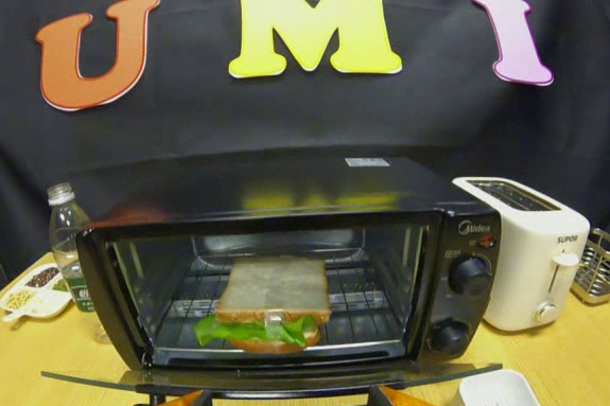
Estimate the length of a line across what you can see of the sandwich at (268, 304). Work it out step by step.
True size ≈ 10.0 cm
Endpoints: (216, 304), (329, 304)
Apparent size = 329 − 216 = 113 px
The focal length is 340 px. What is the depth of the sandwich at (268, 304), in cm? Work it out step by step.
Distance = focal length × true size ÷ apparent size = 340 × 10.0 ÷ 113 = 30.1 cm
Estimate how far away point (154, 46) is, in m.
0.538
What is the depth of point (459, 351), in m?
0.266
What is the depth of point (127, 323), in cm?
27.5
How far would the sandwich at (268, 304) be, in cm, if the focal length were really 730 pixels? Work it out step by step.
Distance = focal length × true size ÷ apparent size = 730 × 10.0 ÷ 113 = 64.6 cm
